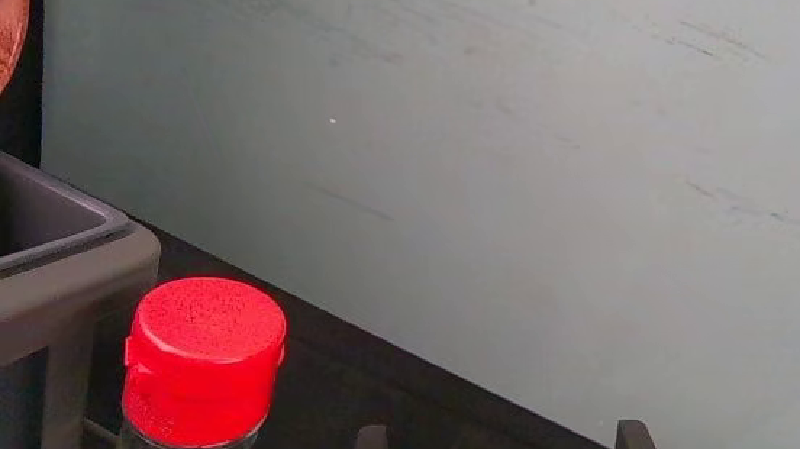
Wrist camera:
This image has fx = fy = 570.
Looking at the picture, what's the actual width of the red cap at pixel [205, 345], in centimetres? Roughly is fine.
3 centimetres.
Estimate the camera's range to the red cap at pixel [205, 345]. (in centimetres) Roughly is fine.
10 centimetres.
